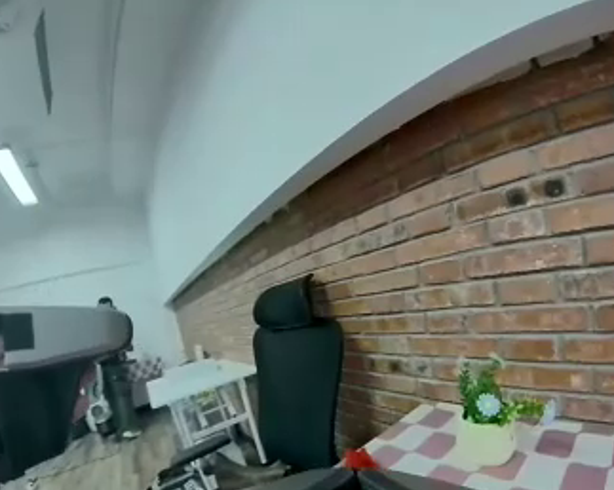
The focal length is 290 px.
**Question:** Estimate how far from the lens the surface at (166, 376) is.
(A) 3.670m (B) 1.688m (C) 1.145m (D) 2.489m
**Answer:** (B) 1.688m

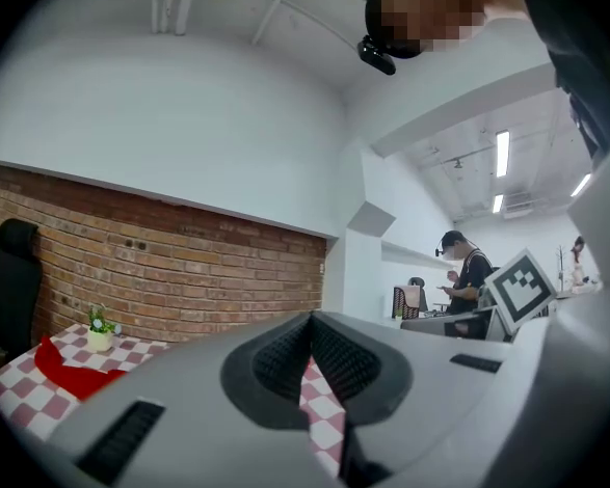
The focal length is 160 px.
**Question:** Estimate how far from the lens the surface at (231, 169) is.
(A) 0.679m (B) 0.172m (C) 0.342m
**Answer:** (A) 0.679m

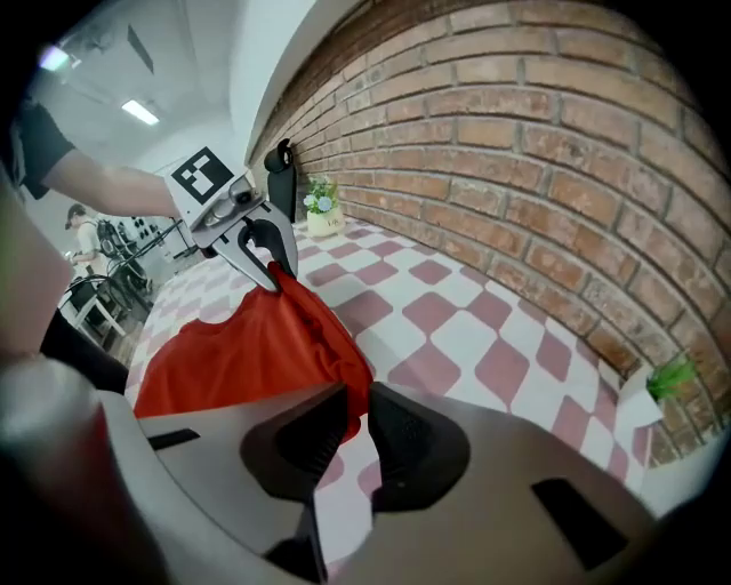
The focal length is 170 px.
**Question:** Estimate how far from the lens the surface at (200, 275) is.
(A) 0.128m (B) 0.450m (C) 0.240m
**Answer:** (B) 0.450m

